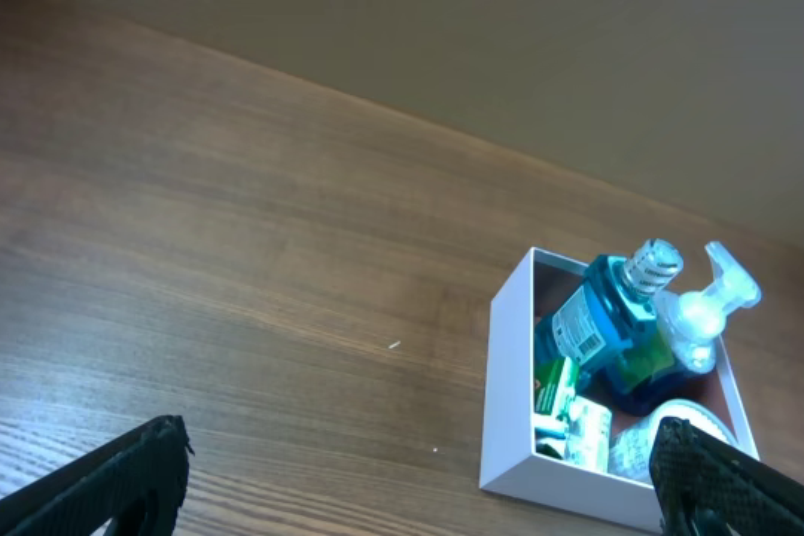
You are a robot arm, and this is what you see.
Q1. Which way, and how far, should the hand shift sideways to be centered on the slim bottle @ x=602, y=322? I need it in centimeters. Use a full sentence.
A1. The lateral move that lines the hand up with the slim bottle @ x=602, y=322 is 14.4 centimeters right.

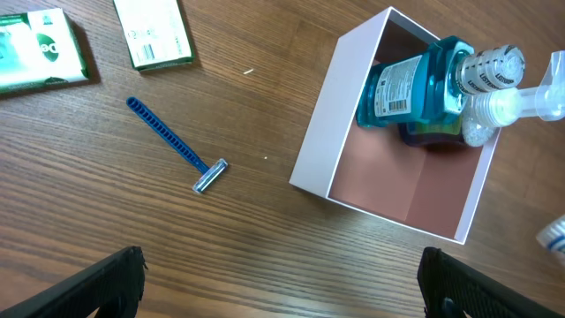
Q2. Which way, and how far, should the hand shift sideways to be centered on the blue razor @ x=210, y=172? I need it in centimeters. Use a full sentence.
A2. The lateral move that lines the hand up with the blue razor @ x=210, y=172 is 7.5 centimeters left.

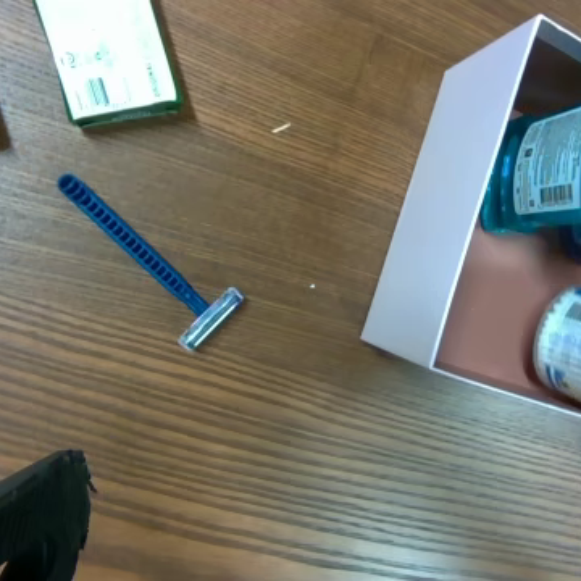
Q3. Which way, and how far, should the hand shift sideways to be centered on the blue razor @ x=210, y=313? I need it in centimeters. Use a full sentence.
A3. The lateral move that lines the hand up with the blue razor @ x=210, y=313 is 7.5 centimeters left.

